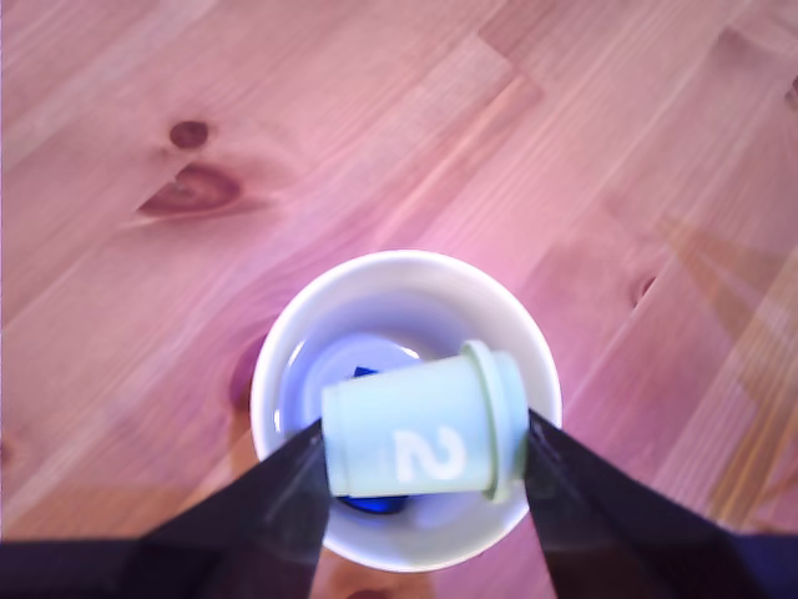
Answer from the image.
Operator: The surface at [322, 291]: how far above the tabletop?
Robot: About 3.1 inches.
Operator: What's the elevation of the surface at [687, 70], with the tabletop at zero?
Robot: About 0.0 inches.
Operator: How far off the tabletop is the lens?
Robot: About 8.9 inches.
